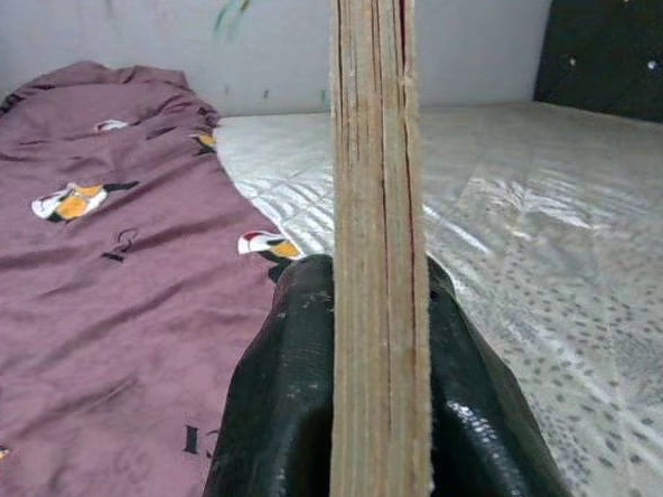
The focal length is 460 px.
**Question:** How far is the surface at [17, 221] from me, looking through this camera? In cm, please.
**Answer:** 56.2 cm

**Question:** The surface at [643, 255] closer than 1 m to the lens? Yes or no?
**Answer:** Yes

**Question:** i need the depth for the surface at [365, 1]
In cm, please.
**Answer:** 7.0 cm

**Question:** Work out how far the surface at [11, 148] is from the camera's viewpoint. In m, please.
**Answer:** 0.806 m

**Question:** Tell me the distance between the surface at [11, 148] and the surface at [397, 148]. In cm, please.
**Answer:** 95.4 cm

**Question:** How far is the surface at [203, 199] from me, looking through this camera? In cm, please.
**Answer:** 60.7 cm

